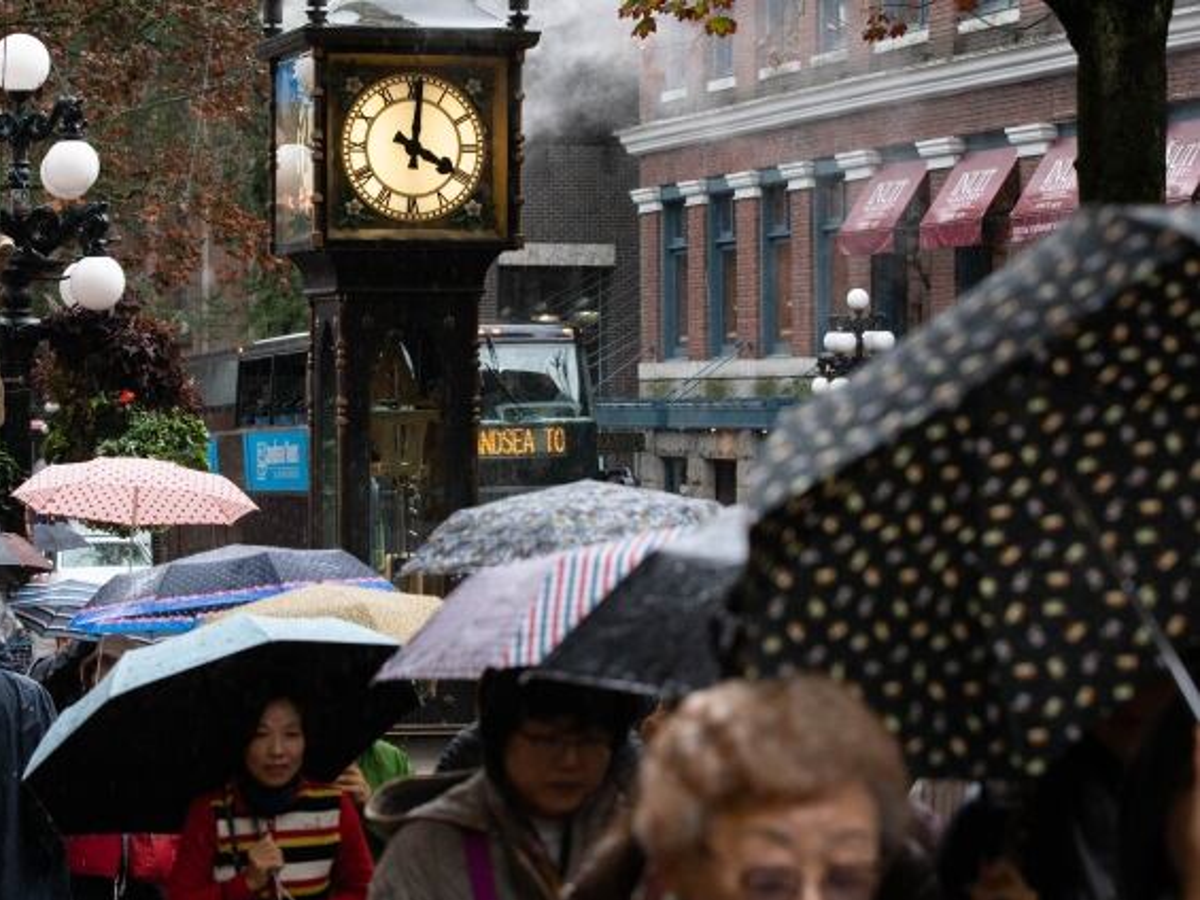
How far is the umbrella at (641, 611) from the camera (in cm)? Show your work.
Opposite edges: (744, 507), (572, 683)
Physical span ~ 37.7 cm
Span in pixels = sqrt((744 - 572)**2 + (683 - 507)**2) = 246 px
Focal length ~ 3040 px
Depth = focal length * physical span / span in pixels = 3040 * 37.7 / 246 = 465.9 cm
